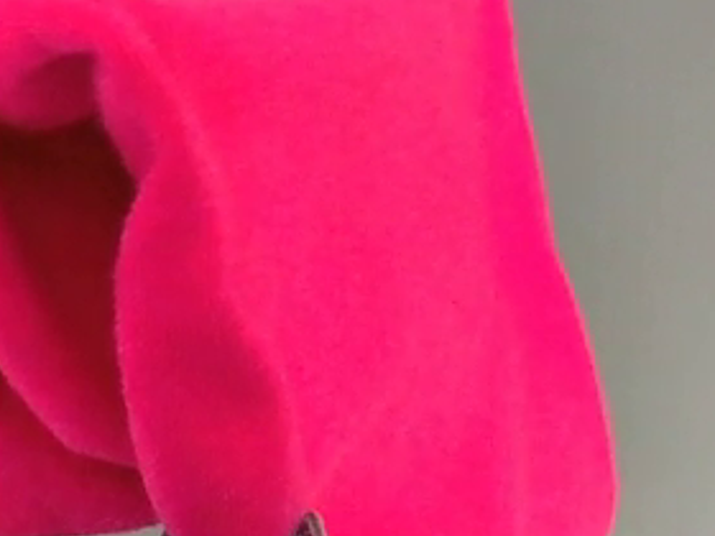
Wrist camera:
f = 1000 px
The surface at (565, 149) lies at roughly 30.8 cm from the camera.
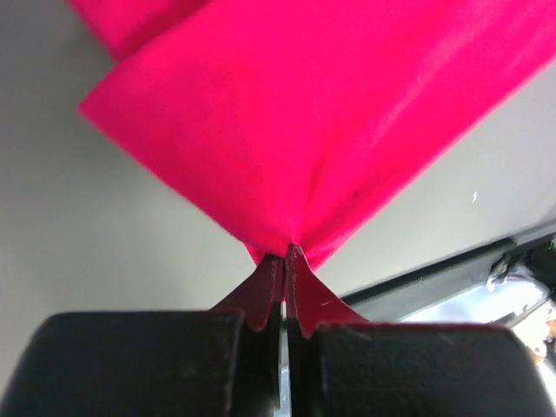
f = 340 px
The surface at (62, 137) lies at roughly 12.3 cm from the camera.
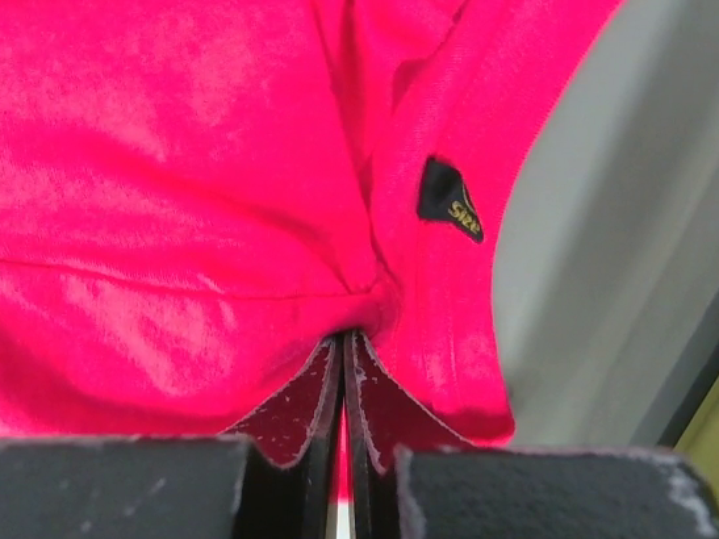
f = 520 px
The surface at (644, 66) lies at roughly 12.8 cm from the camera.
